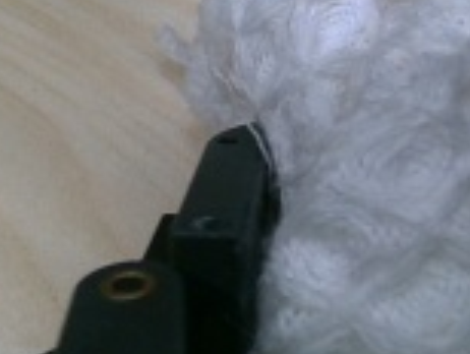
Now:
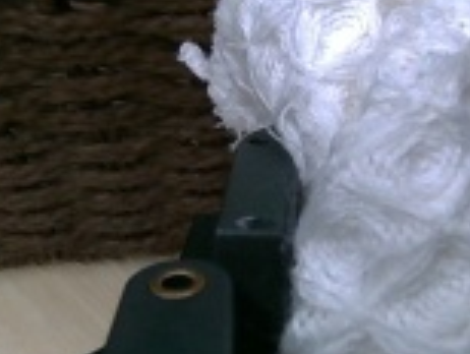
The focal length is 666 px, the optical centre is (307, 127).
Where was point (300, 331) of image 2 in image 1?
moved
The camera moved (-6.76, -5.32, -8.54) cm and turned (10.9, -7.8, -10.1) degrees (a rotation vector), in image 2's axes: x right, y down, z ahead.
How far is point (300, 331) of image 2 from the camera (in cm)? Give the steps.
Same point in image 1: it moved, so can't triangulate
Depth: about 7.1 cm
